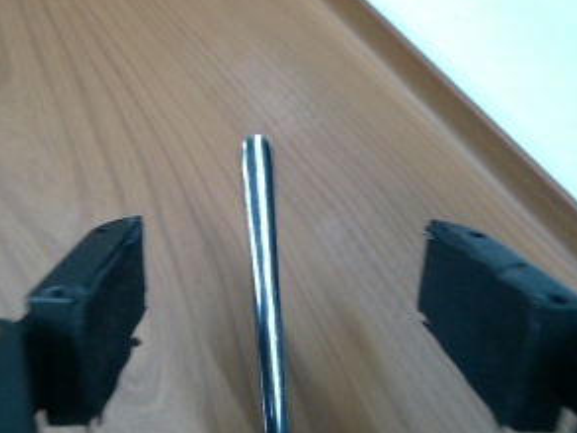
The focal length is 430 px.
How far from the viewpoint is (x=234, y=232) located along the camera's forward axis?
14.6cm

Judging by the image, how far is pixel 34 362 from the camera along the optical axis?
0.201ft

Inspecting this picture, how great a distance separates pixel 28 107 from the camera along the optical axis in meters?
0.162

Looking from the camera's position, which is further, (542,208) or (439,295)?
(542,208)

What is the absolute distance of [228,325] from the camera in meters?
0.134

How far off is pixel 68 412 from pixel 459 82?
6.93 inches

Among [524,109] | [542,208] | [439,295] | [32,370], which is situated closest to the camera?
[32,370]

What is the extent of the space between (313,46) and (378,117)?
0.139ft

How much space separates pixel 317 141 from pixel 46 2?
0.472 ft

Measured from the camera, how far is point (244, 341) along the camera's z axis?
132 millimetres

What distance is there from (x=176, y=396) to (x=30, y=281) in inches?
2.48

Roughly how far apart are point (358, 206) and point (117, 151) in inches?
3.58

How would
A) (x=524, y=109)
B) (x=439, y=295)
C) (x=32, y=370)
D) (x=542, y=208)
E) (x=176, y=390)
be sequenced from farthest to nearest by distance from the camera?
(x=524, y=109) > (x=542, y=208) > (x=176, y=390) > (x=439, y=295) > (x=32, y=370)

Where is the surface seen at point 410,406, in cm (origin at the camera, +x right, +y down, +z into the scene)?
(3.4, 5.4, 12.8)

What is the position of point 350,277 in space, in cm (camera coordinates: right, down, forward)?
(2.0, 2.0, 14.2)

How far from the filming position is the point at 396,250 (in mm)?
146

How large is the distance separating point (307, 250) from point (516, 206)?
72 millimetres

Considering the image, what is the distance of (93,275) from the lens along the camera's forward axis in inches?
2.69

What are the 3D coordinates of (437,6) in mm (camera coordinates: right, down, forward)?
(65, -92, 196)

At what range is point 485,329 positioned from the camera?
80mm

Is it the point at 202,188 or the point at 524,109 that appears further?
the point at 524,109

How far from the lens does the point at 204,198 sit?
0.150 meters

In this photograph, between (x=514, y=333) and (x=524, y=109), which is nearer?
(x=514, y=333)
